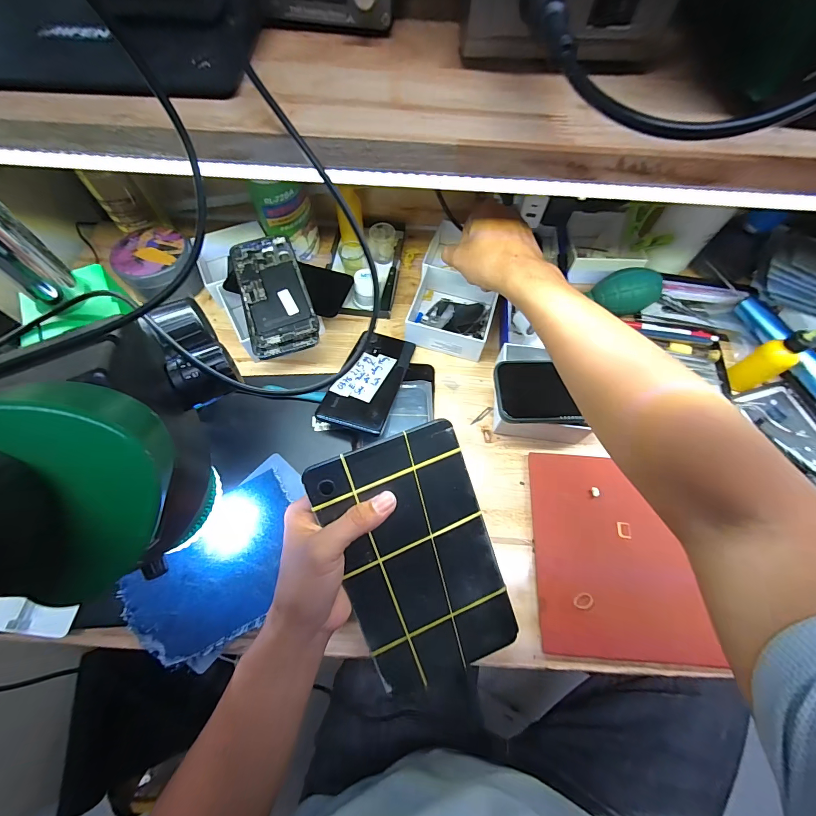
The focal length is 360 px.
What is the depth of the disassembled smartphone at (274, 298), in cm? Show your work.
Edges: (257, 239), (291, 354)
Physical size across the view ≈ 14.9 cm
Size in the image = √((291 - 257)² + (354 - 239)²) = 120 px
Depth = focal length × physical size / size in the image = 360 × 14.9 / 120 = 44.7 cm
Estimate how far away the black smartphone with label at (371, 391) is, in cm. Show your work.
Edges: (383, 335), (345, 429)
Physical size across the view ≈ 12.3 cm
Size in the image = √((383 - 345)² + (429 - 335)²) = 101 px
Depth = focal length × physical size / size in the image = 360 × 12.3 / 101 = 43.8 cm
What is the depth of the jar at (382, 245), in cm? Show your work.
Edges: (382, 222), (382, 264)
Physical size across the view ≈ 6.2 cm
Size in the image = 264 - 222 = 42 px
Depth = focal length × physical size / size in the image = 360 × 6.2 / 42 = 53.1 cm
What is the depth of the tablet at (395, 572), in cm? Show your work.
Edges: (376, 442), (464, 674)
Physical size across the view ≈ 20.2 cm
Size in the image = √((464 - 376)² + (674 - 442)²) = 248 px
Depth = focal length × physical size / size in the image = 360 × 20.2 / 248 = 29.3 cm
